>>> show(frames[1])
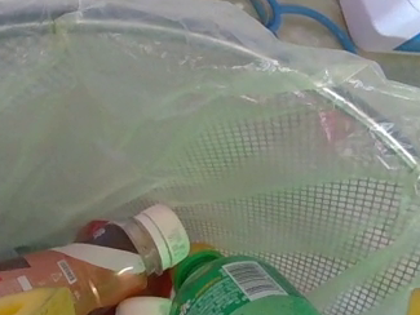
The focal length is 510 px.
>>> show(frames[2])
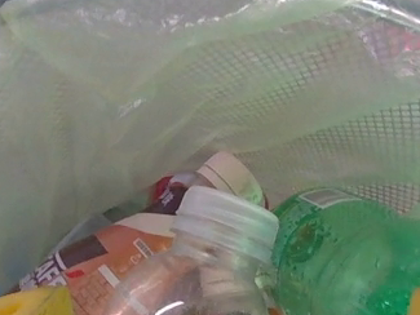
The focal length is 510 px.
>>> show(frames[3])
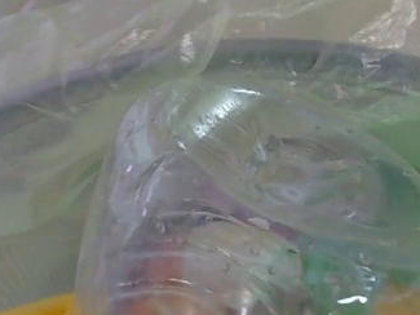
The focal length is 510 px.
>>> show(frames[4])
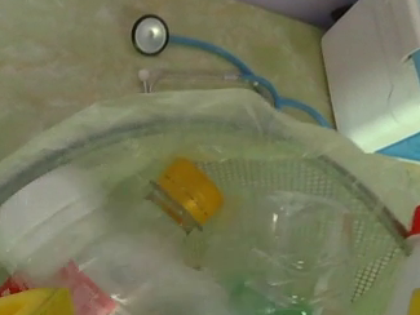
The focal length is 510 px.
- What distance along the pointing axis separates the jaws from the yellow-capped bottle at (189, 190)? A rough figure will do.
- 11 centimeters
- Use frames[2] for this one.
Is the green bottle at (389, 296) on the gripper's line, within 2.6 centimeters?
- No
